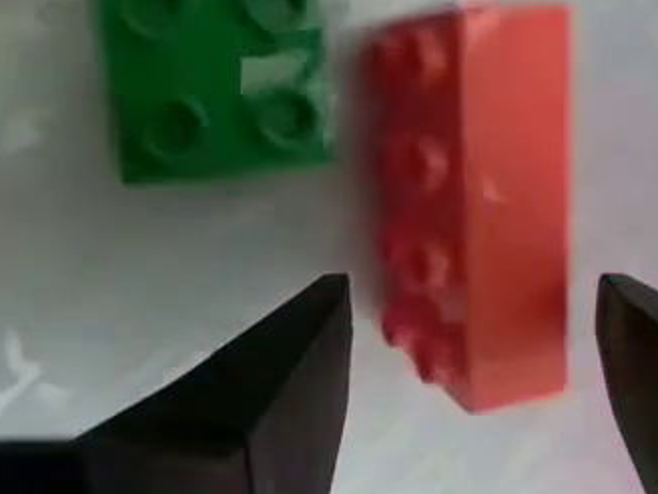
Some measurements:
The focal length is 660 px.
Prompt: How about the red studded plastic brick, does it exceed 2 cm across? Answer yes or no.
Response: Yes

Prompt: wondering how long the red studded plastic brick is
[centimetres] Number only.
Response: 6.8

